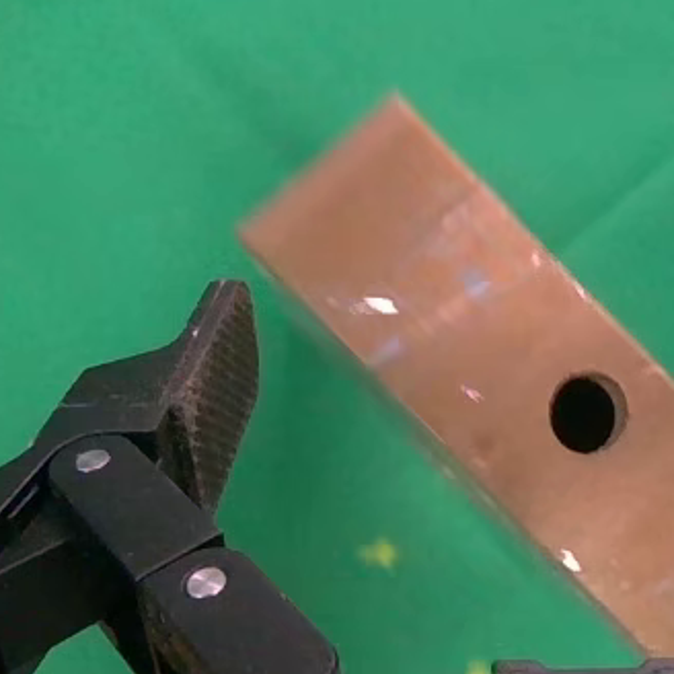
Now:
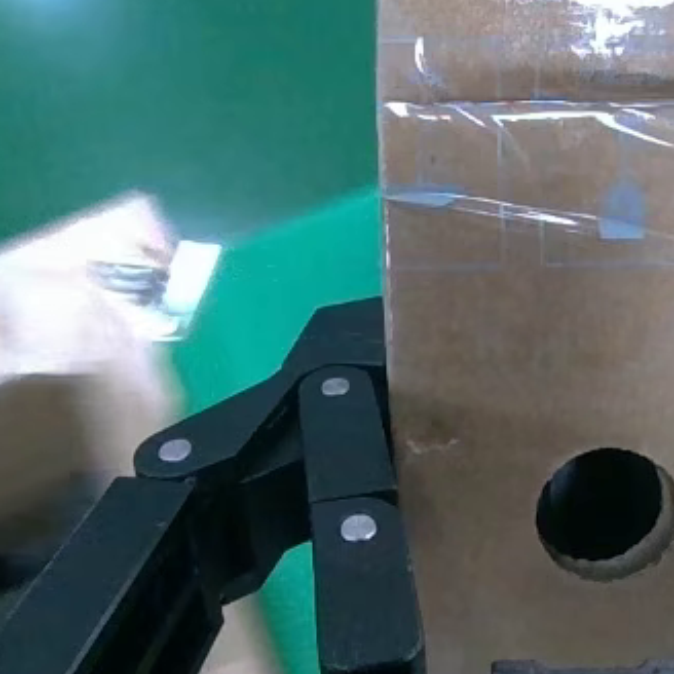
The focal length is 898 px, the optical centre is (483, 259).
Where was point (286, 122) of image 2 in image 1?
out of view
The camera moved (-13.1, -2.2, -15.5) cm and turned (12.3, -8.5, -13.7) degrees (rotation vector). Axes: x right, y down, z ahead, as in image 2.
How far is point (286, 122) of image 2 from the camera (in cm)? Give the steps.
Match in image 1: out of view, so can't triangulate
Depth ~ 62.4 cm
